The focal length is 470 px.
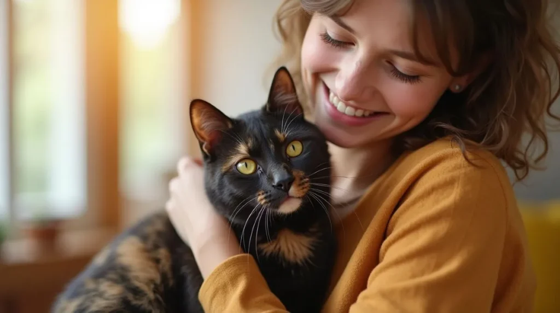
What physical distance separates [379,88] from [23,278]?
1928 mm

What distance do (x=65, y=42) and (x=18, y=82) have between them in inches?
13.6

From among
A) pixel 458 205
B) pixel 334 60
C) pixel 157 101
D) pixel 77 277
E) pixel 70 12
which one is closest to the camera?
pixel 458 205

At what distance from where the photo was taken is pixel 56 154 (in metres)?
2.56

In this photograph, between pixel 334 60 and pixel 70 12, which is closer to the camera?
pixel 334 60

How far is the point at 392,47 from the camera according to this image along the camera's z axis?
0.94 metres

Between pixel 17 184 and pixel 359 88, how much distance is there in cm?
203

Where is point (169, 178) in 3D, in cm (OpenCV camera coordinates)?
(-69, 14, 296)

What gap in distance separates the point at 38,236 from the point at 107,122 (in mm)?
692

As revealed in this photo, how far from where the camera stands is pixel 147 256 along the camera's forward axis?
45.8 inches

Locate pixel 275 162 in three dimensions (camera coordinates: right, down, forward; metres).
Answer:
(-0.01, 0.01, 1.03)

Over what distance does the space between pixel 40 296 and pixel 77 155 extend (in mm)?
749

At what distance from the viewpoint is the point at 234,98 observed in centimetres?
271

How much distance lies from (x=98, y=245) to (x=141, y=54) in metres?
1.17

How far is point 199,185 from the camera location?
3.94 feet

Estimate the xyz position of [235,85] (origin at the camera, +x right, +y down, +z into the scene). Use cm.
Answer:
(-25, -40, 270)

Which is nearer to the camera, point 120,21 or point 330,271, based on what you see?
point 330,271

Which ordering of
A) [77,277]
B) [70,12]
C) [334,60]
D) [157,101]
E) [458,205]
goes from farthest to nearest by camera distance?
1. [157,101]
2. [70,12]
3. [77,277]
4. [334,60]
5. [458,205]

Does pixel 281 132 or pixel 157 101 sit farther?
pixel 157 101

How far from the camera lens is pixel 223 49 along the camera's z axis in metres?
2.82

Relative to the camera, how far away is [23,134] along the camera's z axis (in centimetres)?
236

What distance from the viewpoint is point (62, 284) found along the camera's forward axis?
2.27m

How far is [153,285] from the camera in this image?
1.10m
